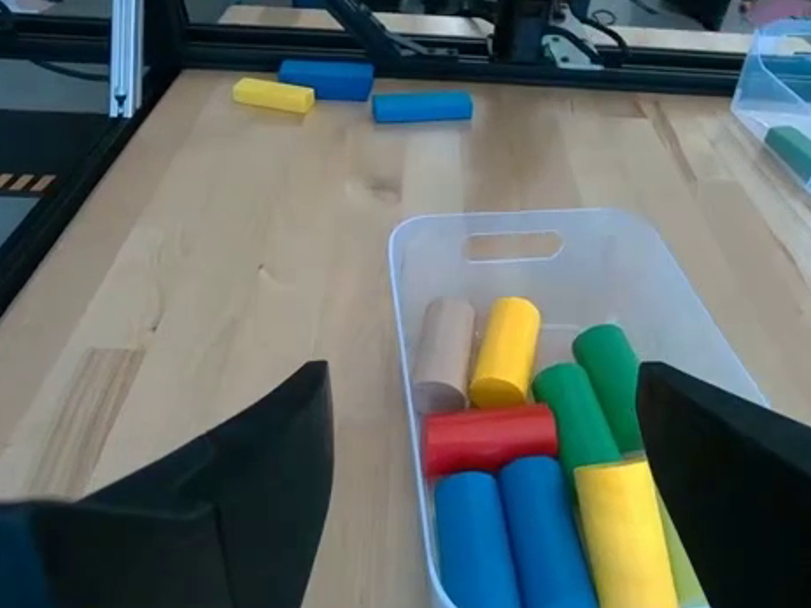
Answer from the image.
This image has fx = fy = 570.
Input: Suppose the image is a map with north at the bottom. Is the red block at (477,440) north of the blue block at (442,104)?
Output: Yes.
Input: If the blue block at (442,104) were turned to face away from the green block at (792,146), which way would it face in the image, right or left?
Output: Left.
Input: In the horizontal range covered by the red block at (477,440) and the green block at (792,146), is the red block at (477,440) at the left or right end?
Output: Left.
